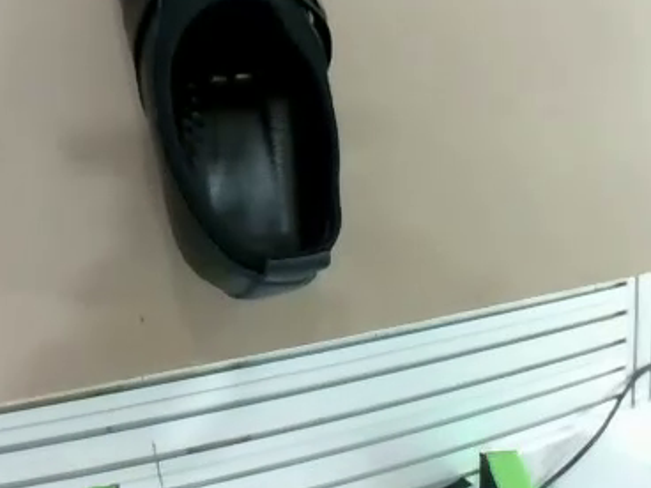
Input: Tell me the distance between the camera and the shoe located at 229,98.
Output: 257 mm
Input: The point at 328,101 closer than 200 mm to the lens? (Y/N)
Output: N
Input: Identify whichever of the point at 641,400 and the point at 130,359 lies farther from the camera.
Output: The point at 641,400
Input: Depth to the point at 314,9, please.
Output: 245 mm
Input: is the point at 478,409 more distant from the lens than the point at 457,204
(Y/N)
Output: Y
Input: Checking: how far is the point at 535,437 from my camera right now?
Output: 583 mm
